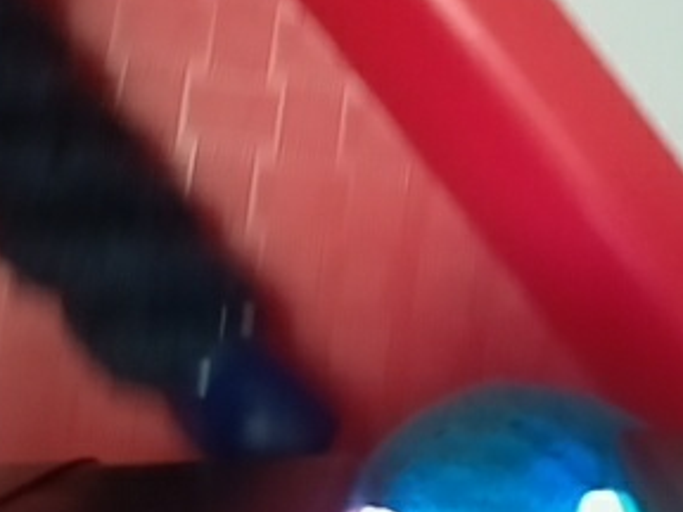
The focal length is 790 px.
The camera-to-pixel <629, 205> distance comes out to 6.9 centimetres.
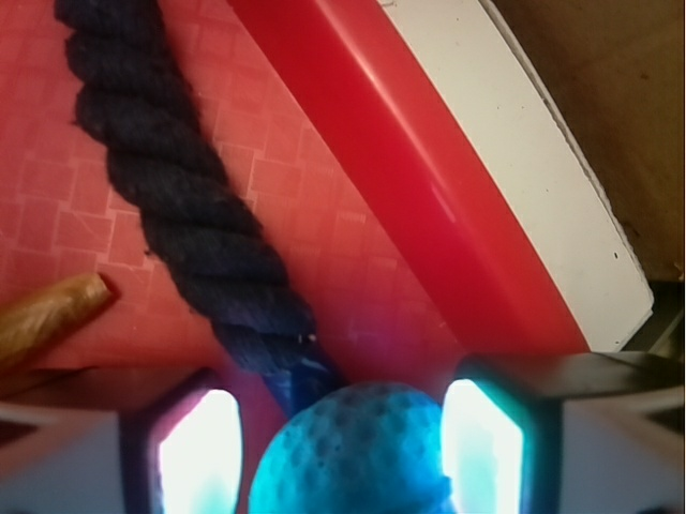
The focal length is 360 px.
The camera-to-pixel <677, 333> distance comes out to 10.4 centimetres.
